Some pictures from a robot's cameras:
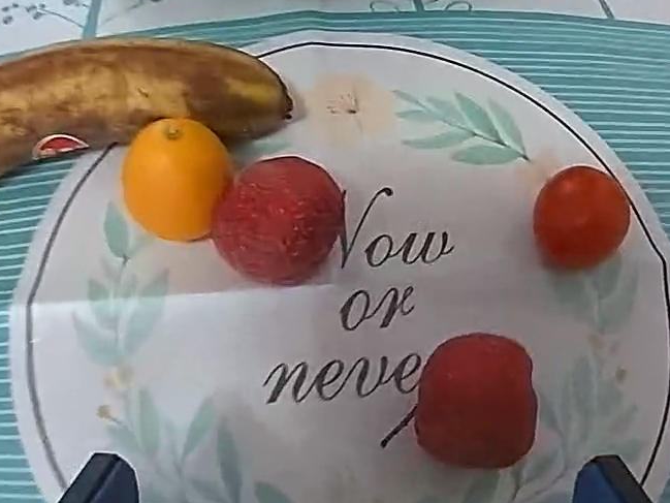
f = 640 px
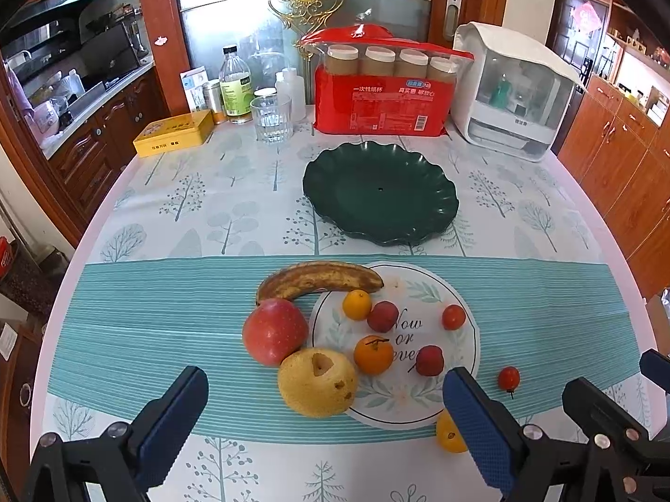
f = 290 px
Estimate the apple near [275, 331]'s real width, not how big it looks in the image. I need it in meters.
0.064 m.

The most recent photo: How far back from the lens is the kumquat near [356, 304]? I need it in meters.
0.299 m.

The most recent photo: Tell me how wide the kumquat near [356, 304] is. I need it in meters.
0.031 m.

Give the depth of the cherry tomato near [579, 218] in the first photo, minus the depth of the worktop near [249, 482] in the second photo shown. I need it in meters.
-0.067 m.

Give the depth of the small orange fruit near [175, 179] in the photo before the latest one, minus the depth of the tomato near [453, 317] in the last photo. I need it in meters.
-0.143 m.

